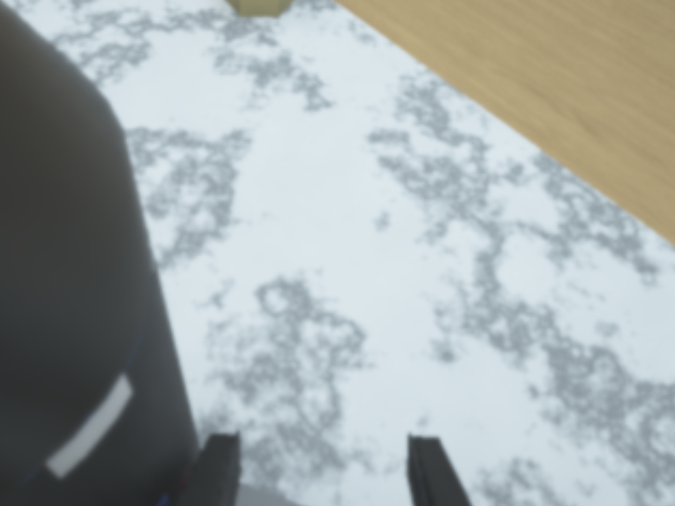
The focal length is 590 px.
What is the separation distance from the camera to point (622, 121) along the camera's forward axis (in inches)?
59.51

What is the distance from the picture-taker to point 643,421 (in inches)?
8.80

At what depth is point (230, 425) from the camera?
20.5 centimetres

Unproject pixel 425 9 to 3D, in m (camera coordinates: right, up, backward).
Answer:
(0.253, 0.709, -1.709)

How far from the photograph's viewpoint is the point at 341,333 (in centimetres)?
22.9

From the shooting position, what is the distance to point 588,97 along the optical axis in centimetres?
155.2

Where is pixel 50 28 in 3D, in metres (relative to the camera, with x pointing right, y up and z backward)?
(-0.159, 0.123, -0.314)

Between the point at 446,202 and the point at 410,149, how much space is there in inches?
1.41

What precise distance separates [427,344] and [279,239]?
0.074 meters

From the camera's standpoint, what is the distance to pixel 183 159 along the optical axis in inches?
10.64

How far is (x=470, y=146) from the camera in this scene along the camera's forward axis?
0.296m

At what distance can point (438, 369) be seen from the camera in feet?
0.740

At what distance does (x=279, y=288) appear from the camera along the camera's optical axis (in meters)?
0.237

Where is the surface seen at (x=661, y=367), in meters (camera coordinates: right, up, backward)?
(0.124, -0.044, -0.237)
